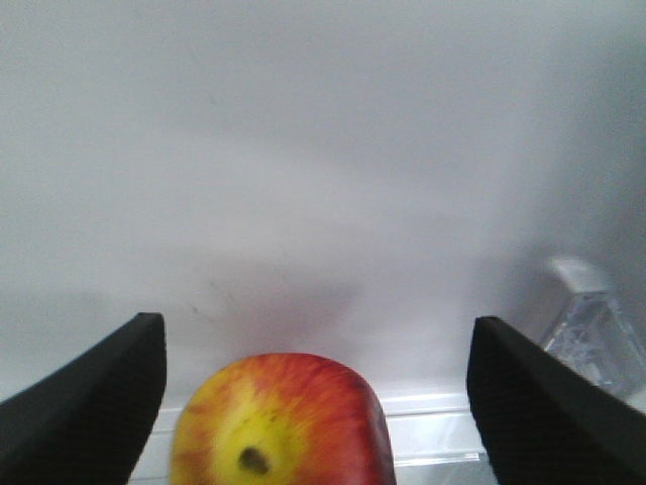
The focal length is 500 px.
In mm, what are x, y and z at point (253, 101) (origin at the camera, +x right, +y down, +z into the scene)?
(-20, -37, 145)

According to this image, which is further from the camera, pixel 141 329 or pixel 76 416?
pixel 141 329

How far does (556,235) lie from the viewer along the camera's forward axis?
0.183 meters

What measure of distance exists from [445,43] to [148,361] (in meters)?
0.113

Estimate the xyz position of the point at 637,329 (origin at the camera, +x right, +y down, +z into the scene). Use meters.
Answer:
(0.112, 0.036, 0.179)

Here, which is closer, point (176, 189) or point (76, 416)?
point (76, 416)

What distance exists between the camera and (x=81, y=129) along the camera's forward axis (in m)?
0.145

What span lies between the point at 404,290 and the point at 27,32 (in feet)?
0.475

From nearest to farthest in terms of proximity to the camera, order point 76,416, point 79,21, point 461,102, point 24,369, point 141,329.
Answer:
point 76,416, point 141,329, point 79,21, point 461,102, point 24,369

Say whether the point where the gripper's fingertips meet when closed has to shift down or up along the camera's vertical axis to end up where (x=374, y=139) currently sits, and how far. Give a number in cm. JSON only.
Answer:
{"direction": "up", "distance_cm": 5.8}

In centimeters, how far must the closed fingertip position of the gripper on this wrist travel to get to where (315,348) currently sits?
8.2

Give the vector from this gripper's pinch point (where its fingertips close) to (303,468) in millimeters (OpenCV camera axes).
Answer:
(-5, 37, 20)

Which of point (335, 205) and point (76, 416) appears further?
point (335, 205)

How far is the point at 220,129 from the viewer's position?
0.149 m

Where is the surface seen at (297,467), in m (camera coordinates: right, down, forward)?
(-0.007, 0.067, 0.141)

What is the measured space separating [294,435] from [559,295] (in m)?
0.112

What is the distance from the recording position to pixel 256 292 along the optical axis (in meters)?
0.184

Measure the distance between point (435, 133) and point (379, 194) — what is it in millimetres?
27

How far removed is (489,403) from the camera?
4.32 inches

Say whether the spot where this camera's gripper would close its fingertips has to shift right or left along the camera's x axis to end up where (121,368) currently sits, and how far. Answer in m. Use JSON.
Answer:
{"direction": "left", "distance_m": 0.038}

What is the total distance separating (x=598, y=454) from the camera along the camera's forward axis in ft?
0.234

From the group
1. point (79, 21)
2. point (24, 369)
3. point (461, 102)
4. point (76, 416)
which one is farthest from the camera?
point (24, 369)

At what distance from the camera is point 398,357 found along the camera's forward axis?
0.210 metres

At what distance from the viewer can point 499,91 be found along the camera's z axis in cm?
15.1

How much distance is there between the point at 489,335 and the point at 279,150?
0.082m

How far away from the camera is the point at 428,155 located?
6.32 inches
